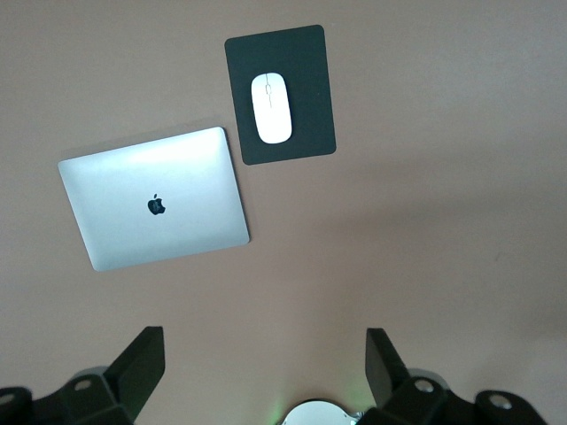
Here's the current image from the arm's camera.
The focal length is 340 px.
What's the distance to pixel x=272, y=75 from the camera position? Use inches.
22.0 inches or so.
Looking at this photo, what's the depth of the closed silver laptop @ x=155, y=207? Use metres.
The depth is 0.617 metres.
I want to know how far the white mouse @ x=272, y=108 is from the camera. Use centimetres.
Roughly 56.5 centimetres from the viewpoint.
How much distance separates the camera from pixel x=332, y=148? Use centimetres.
Depth: 59.7 centimetres.
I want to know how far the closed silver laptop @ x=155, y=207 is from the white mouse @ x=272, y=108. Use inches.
The distance is about 10.7 inches.
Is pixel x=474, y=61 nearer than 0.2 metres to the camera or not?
no
